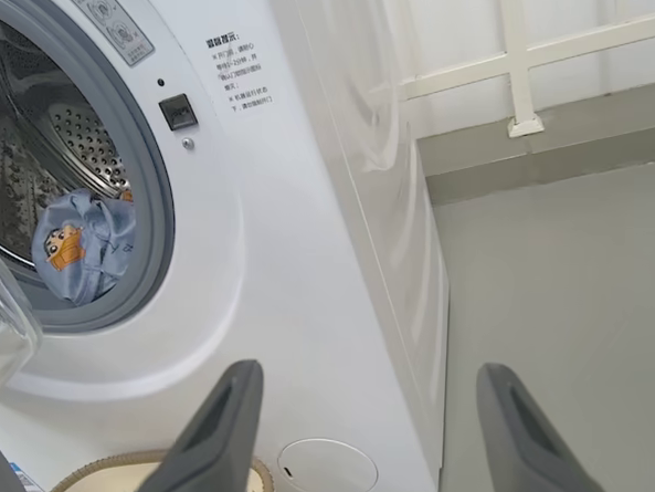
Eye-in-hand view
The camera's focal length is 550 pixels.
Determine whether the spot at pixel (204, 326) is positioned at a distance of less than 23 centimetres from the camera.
no

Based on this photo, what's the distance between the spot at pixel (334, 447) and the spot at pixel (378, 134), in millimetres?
Around 289 millimetres.

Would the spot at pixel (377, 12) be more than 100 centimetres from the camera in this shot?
no

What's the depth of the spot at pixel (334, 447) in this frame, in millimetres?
Estimated at 489 millimetres.

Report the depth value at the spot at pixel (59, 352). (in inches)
I'd estimate 20.6 inches.

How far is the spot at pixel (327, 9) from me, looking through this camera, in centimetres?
Looks like 40.5 centimetres.

